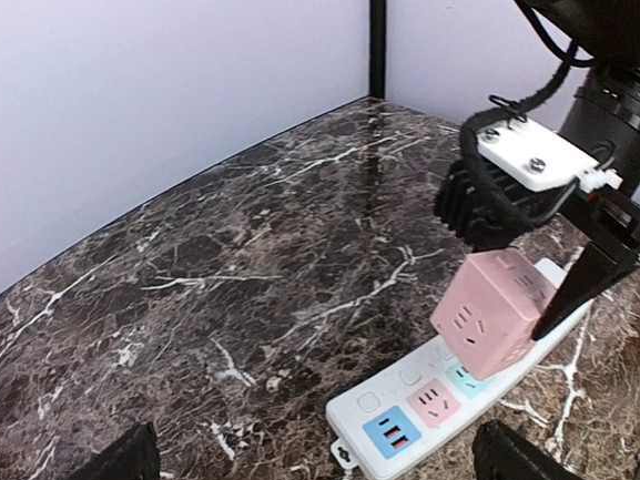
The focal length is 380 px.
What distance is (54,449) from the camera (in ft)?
0.86

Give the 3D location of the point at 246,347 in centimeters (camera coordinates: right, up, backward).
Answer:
(-7.1, -10.4, -35.5)

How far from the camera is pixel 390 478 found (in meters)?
0.23

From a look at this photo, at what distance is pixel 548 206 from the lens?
12.3 cm

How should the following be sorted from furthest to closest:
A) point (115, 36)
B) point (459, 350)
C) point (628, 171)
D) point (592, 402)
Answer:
point (115, 36)
point (592, 402)
point (459, 350)
point (628, 171)

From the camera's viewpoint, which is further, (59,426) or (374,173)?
(374,173)

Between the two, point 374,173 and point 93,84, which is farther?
point 374,173

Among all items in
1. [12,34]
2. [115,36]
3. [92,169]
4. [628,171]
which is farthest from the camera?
[92,169]

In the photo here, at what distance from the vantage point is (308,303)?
0.40m

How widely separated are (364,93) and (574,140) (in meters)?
0.79

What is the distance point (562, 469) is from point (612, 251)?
0.13 metres

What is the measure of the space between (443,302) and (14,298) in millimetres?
535

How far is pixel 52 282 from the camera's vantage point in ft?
1.41

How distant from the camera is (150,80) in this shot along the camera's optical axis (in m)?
0.50

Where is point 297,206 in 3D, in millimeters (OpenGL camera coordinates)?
(-30, 46, -522)

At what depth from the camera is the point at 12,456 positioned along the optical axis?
24.7 centimetres

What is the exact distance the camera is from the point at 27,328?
370 millimetres

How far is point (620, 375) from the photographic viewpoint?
0.954 ft

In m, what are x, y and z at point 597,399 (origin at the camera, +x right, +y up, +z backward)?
(0.269, -0.152, -0.277)

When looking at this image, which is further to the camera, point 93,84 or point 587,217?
point 93,84

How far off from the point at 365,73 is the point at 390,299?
0.65 metres

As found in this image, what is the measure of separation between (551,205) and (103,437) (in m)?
0.38

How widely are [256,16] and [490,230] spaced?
61.5 cm
